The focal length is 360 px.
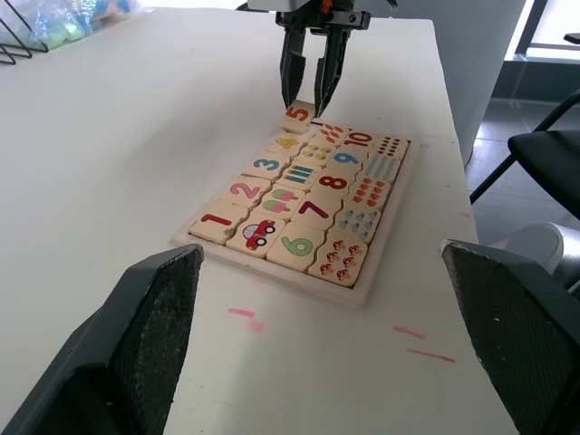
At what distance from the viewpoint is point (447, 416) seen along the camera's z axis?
0.507 feet

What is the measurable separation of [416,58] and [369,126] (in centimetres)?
23.0

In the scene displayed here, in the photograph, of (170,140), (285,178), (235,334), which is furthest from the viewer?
(170,140)

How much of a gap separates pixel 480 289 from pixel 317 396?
0.346 ft

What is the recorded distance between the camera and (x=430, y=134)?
1.135 ft

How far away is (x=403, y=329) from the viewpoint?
18.7 centimetres

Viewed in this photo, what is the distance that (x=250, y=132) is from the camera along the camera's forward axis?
34.5 centimetres

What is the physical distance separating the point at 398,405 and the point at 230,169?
0.209m

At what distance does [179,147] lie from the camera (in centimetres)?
32.5

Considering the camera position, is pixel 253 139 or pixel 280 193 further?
pixel 253 139

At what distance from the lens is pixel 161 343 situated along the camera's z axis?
72 millimetres

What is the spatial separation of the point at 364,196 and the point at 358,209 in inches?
0.64

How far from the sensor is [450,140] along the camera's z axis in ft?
1.102

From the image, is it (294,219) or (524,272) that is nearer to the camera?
(524,272)

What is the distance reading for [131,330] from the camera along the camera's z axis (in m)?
0.061

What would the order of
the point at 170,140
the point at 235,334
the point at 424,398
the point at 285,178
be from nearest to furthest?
the point at 424,398
the point at 235,334
the point at 285,178
the point at 170,140

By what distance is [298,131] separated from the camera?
34.5cm

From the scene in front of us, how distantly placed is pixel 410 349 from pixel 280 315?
0.069 metres

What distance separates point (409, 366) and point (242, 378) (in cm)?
8.0

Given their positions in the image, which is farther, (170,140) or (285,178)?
(170,140)

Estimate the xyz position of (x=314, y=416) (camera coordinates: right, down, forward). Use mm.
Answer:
(11, 87, 155)

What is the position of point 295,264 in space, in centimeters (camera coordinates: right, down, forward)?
(0.3, 2.8, 21.5)

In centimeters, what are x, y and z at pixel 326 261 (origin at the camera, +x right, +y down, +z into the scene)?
(2.2, 2.7, 21.7)
